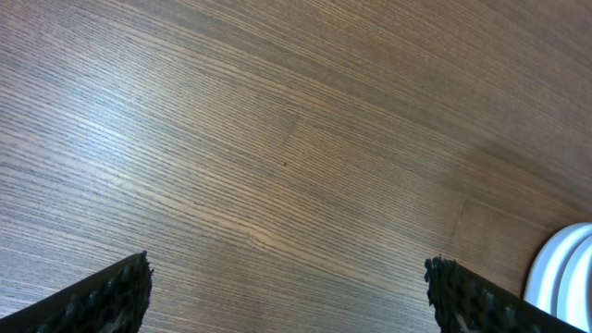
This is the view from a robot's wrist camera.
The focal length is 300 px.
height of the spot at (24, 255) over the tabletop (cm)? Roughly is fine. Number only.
0
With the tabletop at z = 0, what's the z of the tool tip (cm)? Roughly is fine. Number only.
12
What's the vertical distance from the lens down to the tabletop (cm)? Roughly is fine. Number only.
22
